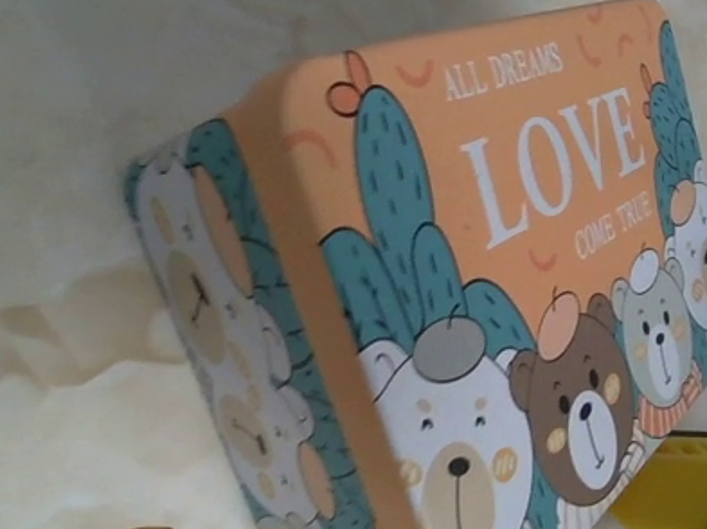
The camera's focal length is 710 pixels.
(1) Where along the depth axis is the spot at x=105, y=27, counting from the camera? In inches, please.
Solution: around 7.3 in
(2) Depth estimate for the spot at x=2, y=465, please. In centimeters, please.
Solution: around 15.8 cm
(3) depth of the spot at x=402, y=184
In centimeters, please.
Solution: around 14.4 cm
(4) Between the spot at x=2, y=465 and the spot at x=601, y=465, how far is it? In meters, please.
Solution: around 0.145 m
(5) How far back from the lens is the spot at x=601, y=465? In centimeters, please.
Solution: around 18.1 cm
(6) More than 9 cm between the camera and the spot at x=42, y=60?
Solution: yes
